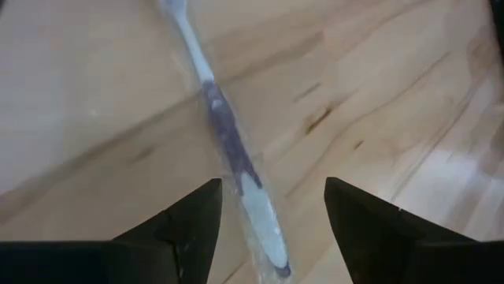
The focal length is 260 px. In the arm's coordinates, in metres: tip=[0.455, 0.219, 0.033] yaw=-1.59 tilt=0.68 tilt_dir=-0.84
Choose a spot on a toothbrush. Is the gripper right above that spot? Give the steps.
Toothbrush: at (256, 201)
Spot straight below the gripper: (237, 184)
Offset right in the picture ≈ 0.013 m
Offset up in the picture ≈ -0.010 m
Picture right, in the arm's axes = (cos(yaw), sin(yaw)) = (cos(-1.59), sin(-1.59)) = (-0.019, -1.000)
Picture up, in the arm's axes = (-sin(yaw), cos(yaw)) = (1.000, -0.019)
Move = offset right × picture right + offset up × picture up = 0.013 × (-0.019, -1.000) + (-0.010) × (1.000, -0.019) = (-0.010, -0.013) m
New position = tip + move = (0.455, 0.219) + (-0.010, -0.013) = (0.445, 0.206) m
Distance to move = √((-0.010)² + (-0.013)²) = 0.016 m
Lined up (within 0.02 m)? 0.016 < 0.02, so yes
